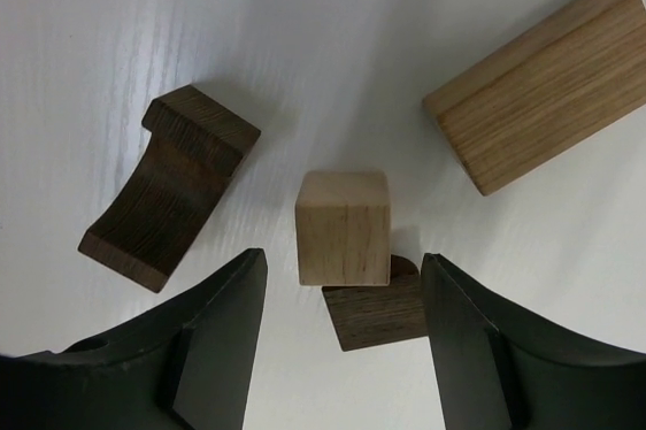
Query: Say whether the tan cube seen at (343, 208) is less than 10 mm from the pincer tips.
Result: No
